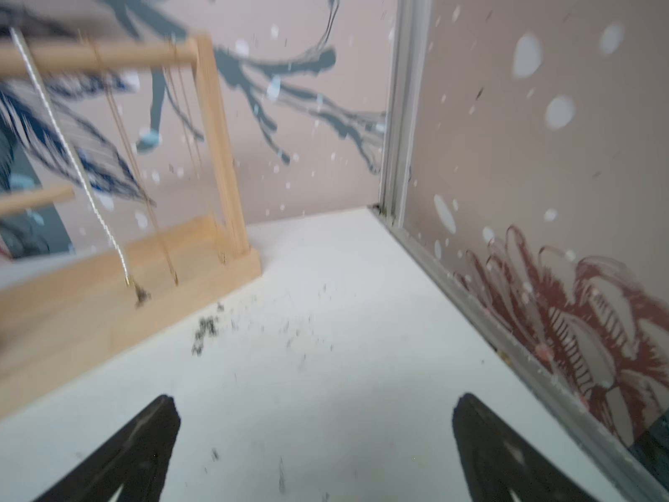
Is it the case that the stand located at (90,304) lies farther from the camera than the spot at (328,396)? yes
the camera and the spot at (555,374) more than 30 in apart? no
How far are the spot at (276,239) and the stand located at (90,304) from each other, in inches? 10.1 in
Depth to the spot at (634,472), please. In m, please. 0.249 m
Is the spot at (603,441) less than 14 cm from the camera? no
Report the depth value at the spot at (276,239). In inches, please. 17.8 in
